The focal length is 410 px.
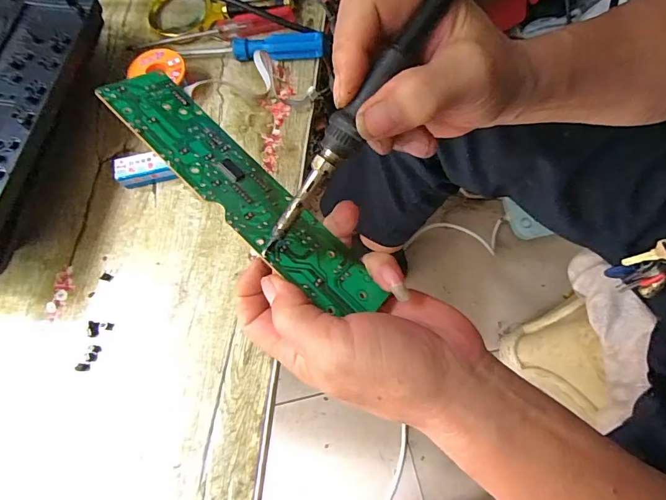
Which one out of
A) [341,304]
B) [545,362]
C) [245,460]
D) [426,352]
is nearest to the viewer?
[426,352]

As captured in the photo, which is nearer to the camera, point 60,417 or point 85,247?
point 60,417

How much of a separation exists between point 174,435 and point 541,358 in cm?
57.1

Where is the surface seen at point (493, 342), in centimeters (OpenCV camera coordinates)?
(30.1, 17.4, 76.4)

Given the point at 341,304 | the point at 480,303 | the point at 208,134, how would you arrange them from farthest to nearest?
the point at 480,303 → the point at 208,134 → the point at 341,304

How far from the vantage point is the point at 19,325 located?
0.341m

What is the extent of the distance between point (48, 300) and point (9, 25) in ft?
0.840

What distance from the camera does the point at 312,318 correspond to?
0.203m

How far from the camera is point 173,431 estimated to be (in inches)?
11.90

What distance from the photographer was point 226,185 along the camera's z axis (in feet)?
0.795

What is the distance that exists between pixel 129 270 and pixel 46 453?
147mm

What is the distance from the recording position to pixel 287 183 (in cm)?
36.4

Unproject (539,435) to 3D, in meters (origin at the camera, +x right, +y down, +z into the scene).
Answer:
(0.101, 0.090, 0.200)

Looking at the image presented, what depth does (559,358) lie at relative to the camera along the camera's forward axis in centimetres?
61.6

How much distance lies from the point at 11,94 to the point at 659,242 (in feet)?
2.005

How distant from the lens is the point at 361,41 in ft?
0.642

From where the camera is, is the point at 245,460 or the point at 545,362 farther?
the point at 545,362

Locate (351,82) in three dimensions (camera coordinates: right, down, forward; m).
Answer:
(0.009, -0.082, 0.199)

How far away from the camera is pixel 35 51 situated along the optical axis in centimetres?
36.7

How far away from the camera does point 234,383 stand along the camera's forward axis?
310mm

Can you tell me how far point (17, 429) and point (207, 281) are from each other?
18.0 centimetres

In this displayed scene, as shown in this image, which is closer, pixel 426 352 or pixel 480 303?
pixel 426 352

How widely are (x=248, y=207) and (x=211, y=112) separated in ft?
0.662
